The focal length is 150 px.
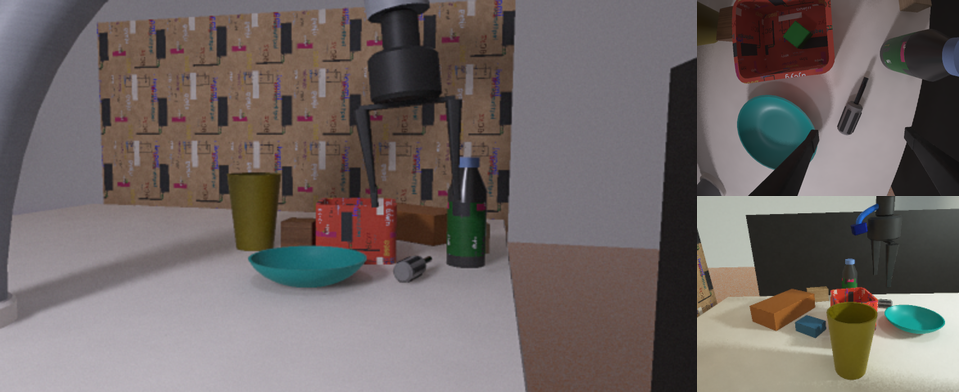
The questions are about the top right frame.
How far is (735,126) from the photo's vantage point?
0.253 m

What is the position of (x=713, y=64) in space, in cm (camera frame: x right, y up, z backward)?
(-21.2, 5.8, -22.2)

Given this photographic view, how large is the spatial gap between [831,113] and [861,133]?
6.2cm

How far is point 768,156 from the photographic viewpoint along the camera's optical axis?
24.9cm

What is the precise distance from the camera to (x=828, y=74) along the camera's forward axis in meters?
0.220

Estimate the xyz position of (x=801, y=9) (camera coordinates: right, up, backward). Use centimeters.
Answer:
(-4.2, 12.7, -19.3)

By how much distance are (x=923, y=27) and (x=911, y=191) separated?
0.783 meters

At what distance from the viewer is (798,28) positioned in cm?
17.7

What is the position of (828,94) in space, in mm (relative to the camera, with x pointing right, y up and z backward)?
(0, 5, -229)

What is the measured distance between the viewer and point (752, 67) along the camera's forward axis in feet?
0.573

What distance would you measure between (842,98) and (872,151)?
0.114 meters

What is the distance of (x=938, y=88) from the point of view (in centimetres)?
52.2

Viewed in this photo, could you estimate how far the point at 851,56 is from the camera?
0.696 ft

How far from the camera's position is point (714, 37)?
0.188m

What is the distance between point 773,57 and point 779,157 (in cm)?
16.9

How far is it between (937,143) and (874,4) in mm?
582

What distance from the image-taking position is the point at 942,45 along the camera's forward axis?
86mm
